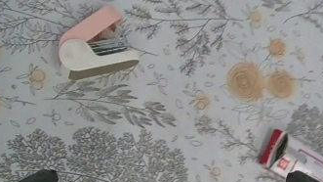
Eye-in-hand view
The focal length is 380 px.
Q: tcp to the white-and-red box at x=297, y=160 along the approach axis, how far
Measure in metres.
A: Looks like 0.127 m.
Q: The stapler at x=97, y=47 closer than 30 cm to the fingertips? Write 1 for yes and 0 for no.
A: 1
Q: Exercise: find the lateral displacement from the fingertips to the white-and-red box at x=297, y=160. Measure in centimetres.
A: Around 11.7 cm right.
